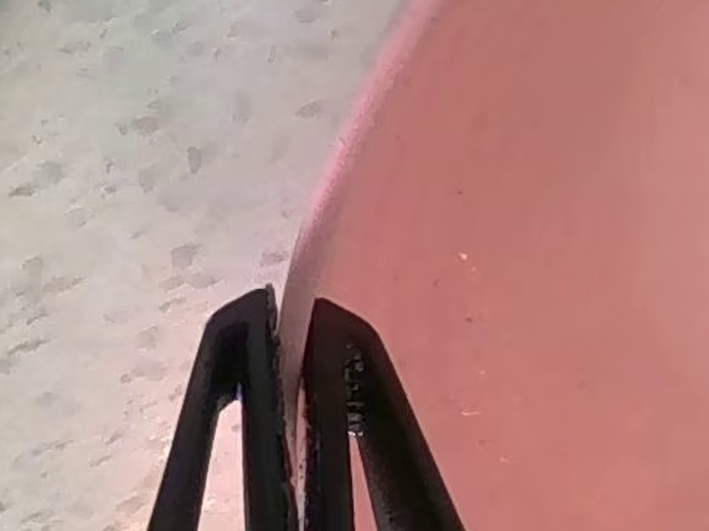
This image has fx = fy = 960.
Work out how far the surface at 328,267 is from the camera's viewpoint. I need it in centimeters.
Somewhere near 13.5 cm.

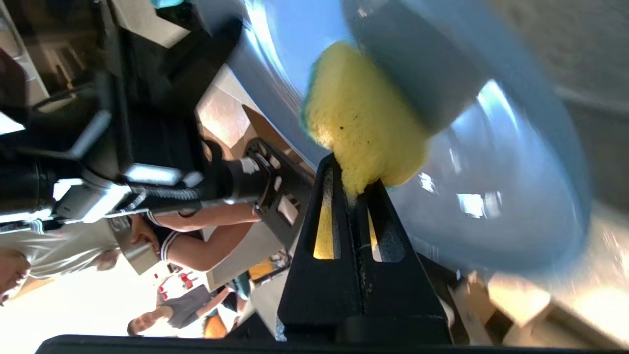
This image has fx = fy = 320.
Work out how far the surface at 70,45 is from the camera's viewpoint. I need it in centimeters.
Somewhere near 109.6 cm.

